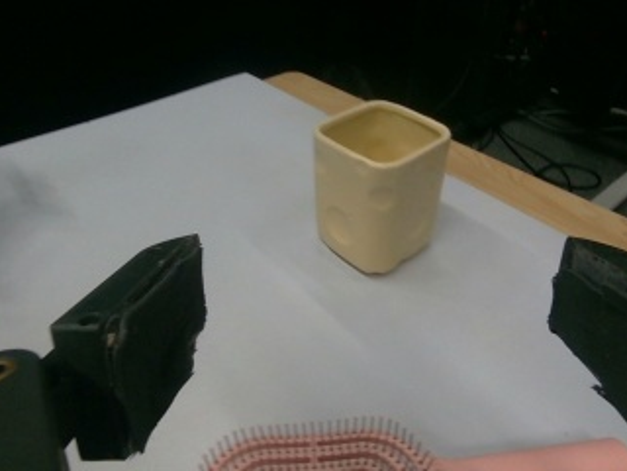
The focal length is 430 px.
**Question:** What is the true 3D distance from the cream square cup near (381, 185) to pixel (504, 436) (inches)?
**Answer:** The distance from the cream square cup near (381, 185) to pixel (504, 436) is 6.7 in.

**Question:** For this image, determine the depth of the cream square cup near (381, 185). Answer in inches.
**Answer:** The scene depth at the cream square cup near (381, 185) is 11.0 in.

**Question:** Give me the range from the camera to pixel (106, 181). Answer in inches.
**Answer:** Pixel (106, 181) is at a depth of 18.3 in.

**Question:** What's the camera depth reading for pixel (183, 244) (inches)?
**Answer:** From the look of it, pixel (183, 244) is 3.4 in from the camera.

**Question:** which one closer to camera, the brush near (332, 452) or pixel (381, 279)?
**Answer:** Of the brush near (332, 452) and pixel (381, 279), the camera is closer to the brush near (332, 452).

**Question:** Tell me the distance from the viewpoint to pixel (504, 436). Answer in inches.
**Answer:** Pixel (504, 436) sits 9.7 in from the camera.

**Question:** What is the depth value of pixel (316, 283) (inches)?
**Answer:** The camera sees pixel (316, 283) at a depth of 13.6 in.

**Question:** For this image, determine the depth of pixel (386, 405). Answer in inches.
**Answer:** From the lens, pixel (386, 405) is about 10.4 in away.

